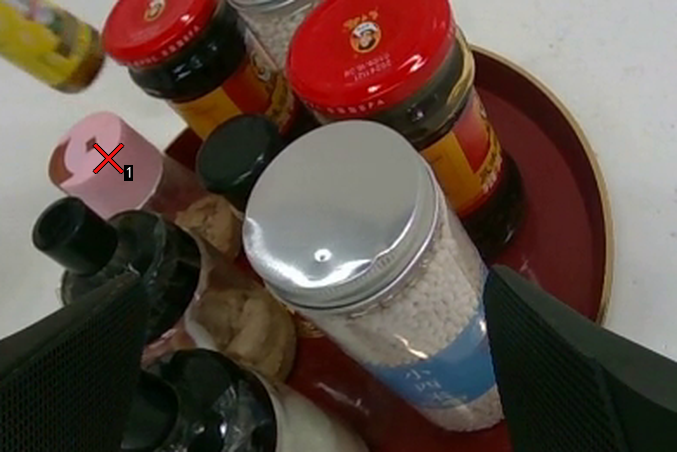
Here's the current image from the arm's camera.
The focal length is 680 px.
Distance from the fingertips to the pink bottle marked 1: 0.210m.
